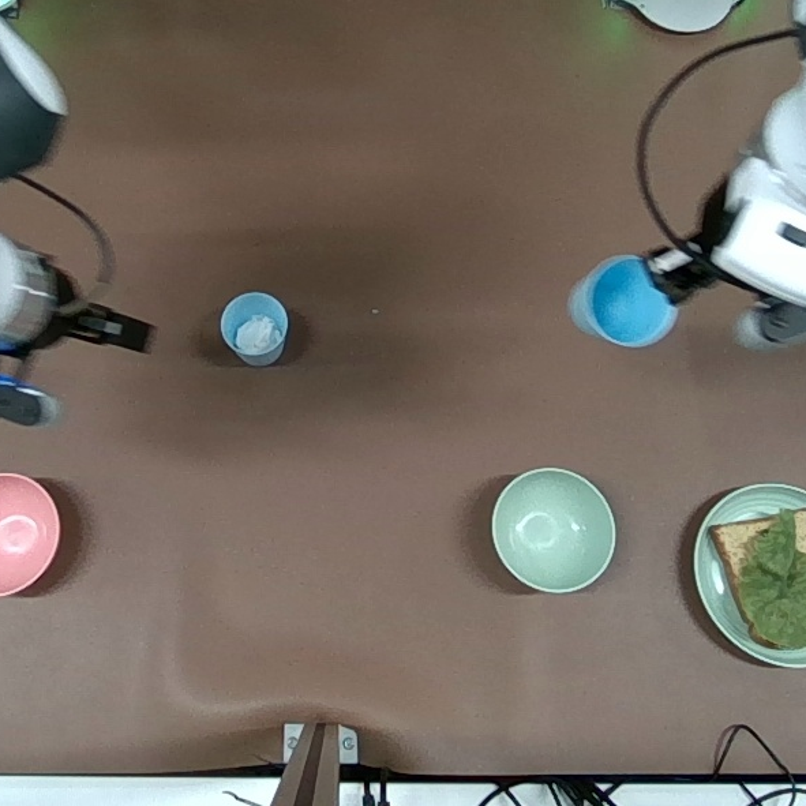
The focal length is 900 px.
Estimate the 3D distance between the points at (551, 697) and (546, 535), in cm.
17.0
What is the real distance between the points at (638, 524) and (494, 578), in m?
0.18
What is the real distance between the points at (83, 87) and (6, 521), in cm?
59.4
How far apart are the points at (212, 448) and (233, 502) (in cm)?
7.0
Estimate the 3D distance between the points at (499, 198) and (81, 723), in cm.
80.1
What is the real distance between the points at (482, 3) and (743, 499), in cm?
74.7
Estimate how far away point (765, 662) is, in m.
0.96
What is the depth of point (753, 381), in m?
1.08
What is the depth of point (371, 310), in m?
1.12
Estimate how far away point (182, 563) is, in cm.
102.3
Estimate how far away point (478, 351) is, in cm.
110.3
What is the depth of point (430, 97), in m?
1.23
